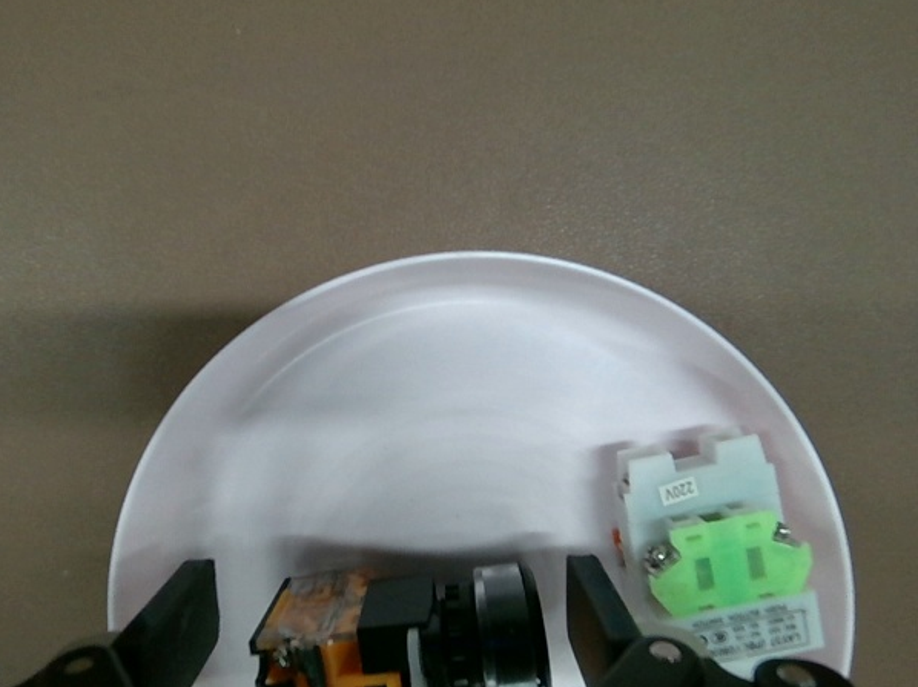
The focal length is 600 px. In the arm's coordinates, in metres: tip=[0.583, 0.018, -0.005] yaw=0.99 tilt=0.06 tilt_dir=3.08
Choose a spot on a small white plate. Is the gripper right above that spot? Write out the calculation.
Small white plate: pixel (429, 414)
Going straight down, the gripper lands at: (390, 568)
Gap right in the image: about 0.011 m
Gap up in the image: about 0.043 m
Image right, in the arm's axes = (cos(yaw), sin(yaw)) = (cos(0.99), sin(0.99)) = (0.549, 0.836)
Image up, in the arm's axes = (-sin(yaw), cos(yaw)) = (-0.836, 0.549)
Move = gap right * image right + gap up * image up = 0.011 * (0.549, 0.836) + 0.043 * (-0.836, 0.549) = (-0.030, 0.033) m
New position = tip + move = (0.583, 0.018) + (-0.030, 0.033) = (0.553, 0.051) m
Distance to move = sqrt((-0.030)^2 + 0.033^2) = 0.045 m
Lined up (within 0.02 m)? 0.045 >= 0.02, so no
